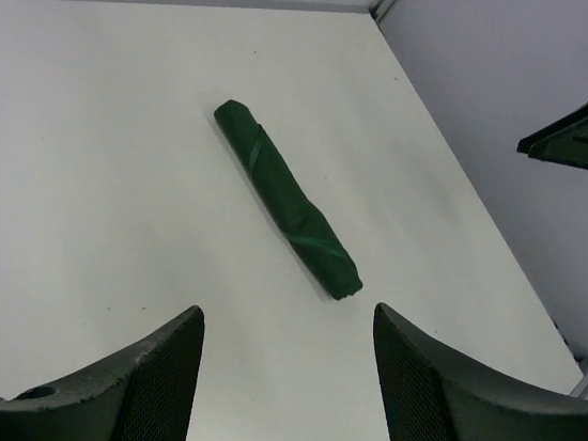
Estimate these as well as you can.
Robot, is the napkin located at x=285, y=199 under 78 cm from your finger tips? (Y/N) Y.
